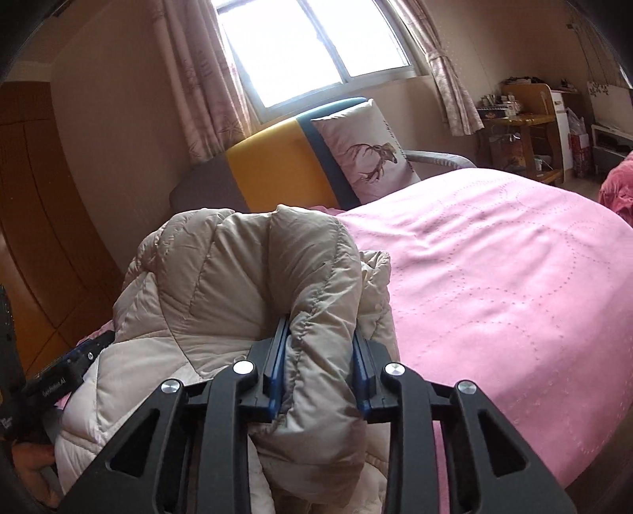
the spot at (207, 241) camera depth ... 17 cm.
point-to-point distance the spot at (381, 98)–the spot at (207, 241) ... 155 cm.
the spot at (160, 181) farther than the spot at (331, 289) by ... 110 cm.
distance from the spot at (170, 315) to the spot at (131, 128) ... 161 cm.
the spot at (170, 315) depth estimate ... 17 cm.
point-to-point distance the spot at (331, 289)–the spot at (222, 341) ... 10 cm.
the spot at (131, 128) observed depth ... 100 cm.
